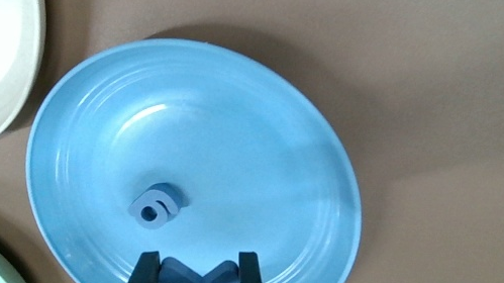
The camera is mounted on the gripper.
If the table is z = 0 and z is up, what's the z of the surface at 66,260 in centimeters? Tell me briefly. It's 2.5 centimetres up.
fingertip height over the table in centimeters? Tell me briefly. I'd estimate 8.0 centimetres.
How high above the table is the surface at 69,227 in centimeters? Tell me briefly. It's 1.8 centimetres up.
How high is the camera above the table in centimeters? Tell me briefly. The camera is at 20.5 centimetres.
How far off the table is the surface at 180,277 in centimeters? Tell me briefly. Its height is 9.5 centimetres.
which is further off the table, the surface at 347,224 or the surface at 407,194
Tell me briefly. It's the surface at 347,224.
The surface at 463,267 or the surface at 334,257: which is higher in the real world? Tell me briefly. The surface at 334,257 is higher.
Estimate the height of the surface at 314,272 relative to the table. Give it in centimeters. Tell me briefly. It's 1.9 centimetres up.
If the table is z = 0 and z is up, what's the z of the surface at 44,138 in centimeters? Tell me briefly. It's 2.3 centimetres up.
